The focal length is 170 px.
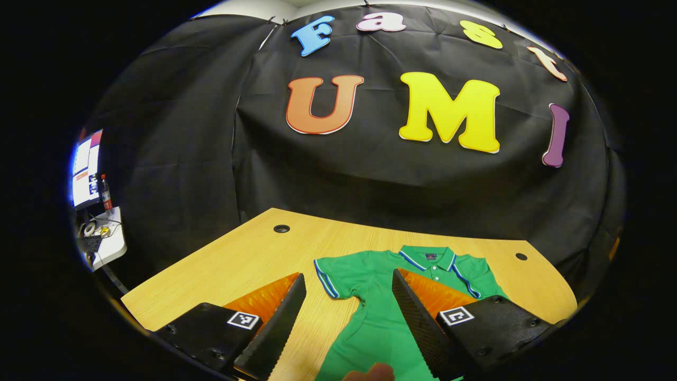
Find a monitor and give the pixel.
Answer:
[84, 166]

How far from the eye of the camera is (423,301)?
0.072 metres

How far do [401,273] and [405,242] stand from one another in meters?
0.409

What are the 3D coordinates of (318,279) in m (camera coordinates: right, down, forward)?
(-0.041, 0.207, 0.314)

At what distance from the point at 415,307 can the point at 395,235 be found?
467mm

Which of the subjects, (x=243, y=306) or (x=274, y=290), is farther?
(x=274, y=290)

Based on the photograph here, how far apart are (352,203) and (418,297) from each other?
0.496 m

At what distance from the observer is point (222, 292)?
218 millimetres

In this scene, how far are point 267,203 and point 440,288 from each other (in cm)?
70.2

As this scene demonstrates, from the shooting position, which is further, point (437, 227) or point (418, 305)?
point (437, 227)

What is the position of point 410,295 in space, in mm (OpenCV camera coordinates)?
(47, 75, 83)

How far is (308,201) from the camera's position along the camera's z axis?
0.619 meters

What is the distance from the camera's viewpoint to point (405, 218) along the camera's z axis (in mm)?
540

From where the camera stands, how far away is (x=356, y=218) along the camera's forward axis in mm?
590

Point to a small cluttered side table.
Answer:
[106,243]

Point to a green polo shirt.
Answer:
(381, 328)

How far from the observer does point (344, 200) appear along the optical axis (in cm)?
57.7

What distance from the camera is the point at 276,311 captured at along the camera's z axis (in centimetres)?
6.9

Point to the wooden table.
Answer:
(238, 259)

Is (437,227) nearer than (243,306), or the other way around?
(243,306)

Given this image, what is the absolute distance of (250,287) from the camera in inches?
10.08
